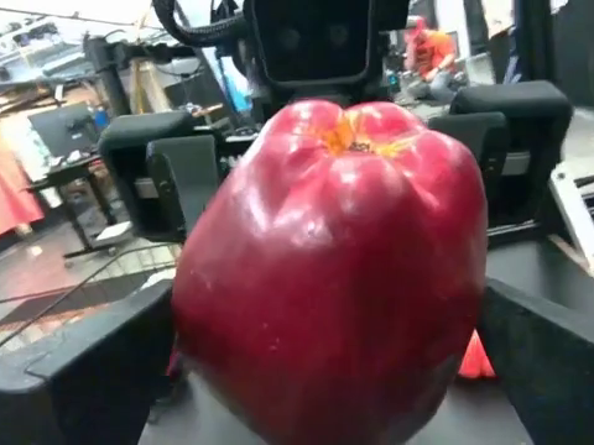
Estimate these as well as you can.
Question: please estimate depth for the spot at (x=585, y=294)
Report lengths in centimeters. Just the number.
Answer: 44.9

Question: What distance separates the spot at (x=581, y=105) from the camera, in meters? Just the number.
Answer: 3.461

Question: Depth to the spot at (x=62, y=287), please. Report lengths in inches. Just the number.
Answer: 132.9

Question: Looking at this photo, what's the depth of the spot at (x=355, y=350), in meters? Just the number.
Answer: 0.077

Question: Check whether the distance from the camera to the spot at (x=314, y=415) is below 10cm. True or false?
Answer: true

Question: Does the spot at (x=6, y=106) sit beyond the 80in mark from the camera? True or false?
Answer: true

